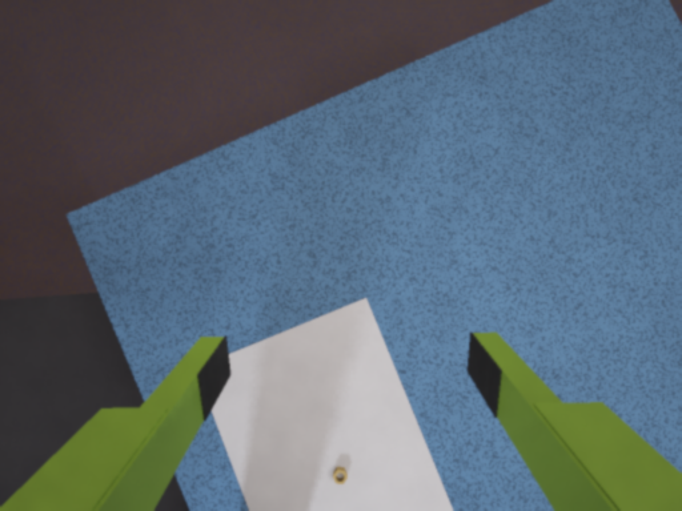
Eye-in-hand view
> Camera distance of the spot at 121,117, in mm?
1188 mm
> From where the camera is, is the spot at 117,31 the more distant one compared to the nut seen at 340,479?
Yes
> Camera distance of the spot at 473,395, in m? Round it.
0.42 m
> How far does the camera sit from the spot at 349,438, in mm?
414 mm
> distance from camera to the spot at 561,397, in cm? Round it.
42 cm
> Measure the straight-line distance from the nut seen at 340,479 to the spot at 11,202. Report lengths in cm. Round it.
146 cm
